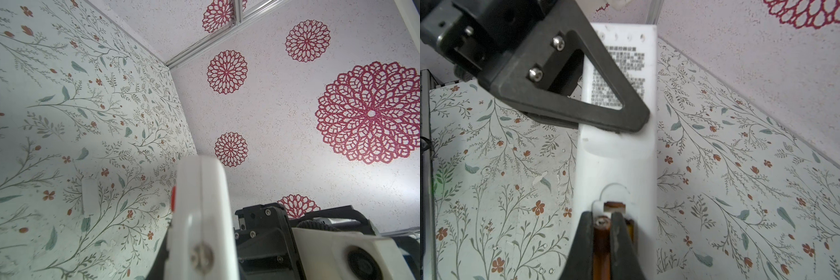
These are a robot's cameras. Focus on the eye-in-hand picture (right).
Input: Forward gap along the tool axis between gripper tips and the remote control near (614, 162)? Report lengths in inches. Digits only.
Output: 0.8
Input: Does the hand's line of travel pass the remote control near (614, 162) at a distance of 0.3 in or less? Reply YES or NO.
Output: NO
